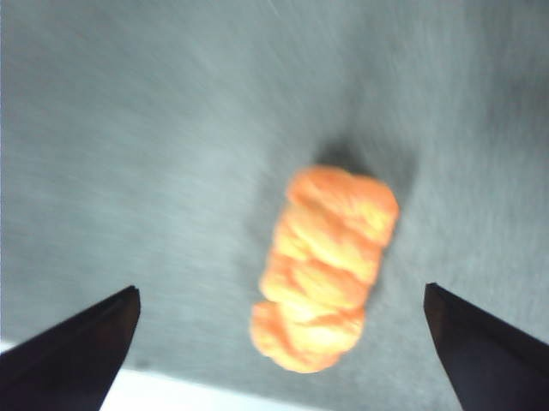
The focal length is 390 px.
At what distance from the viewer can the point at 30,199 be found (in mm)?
272

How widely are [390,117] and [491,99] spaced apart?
50mm

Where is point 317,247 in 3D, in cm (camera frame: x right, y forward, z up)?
(1.8, 19.0, -2.1)

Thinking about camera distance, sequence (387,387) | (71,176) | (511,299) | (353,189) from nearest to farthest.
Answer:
1. (353,189)
2. (511,299)
3. (387,387)
4. (71,176)

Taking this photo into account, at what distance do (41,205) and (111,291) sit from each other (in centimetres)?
7.8

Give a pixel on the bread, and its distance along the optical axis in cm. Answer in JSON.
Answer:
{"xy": [327, 267], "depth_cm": 18.9}

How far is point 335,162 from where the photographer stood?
22.1 centimetres

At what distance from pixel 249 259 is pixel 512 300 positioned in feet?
0.49

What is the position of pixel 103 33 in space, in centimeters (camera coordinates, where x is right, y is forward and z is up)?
(-11.3, 24.7, 10.9)

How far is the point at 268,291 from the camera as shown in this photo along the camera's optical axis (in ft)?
0.67

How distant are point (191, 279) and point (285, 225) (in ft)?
0.28

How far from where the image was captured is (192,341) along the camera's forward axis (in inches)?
10.07

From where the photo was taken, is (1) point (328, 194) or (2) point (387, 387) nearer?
(1) point (328, 194)

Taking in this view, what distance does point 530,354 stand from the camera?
7.9 cm

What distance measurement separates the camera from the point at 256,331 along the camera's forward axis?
213 mm

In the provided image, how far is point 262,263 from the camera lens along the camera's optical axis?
23.8 centimetres

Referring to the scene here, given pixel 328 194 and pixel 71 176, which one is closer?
pixel 328 194

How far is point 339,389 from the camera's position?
237mm
